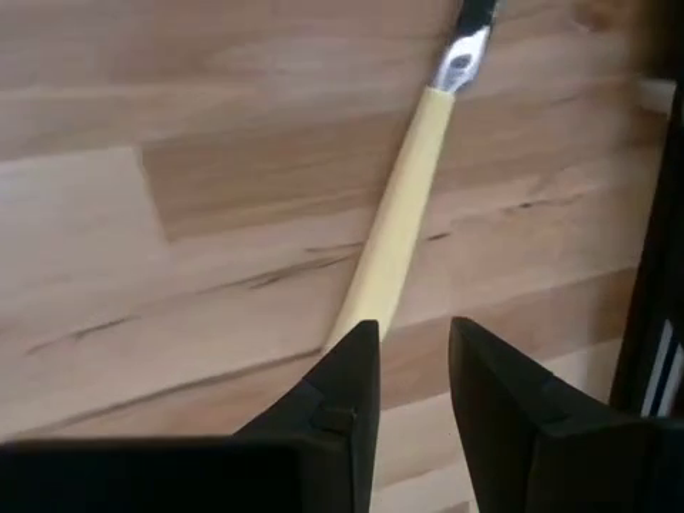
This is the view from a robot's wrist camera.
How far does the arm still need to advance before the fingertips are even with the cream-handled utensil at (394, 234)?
Estimated 59 mm.
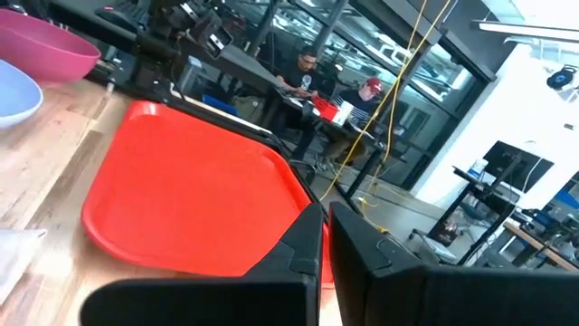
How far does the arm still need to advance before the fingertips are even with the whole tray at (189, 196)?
Estimated 288 mm.
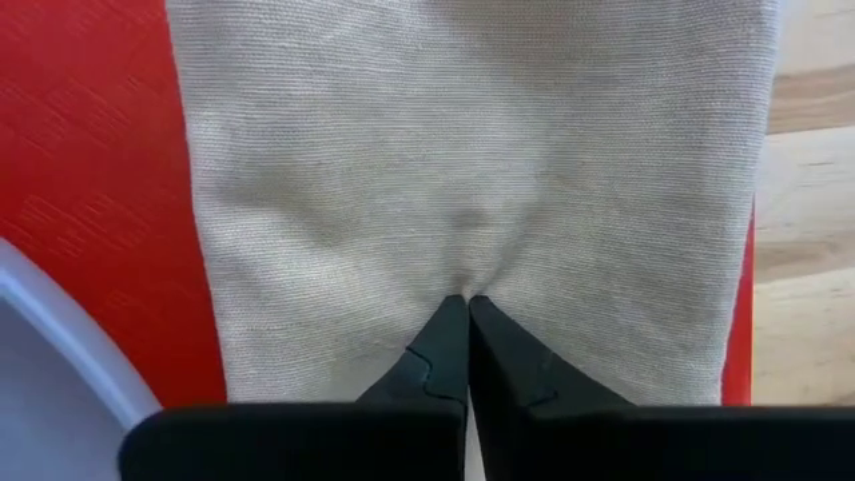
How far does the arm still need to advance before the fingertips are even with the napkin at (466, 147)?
Estimated 9 mm.
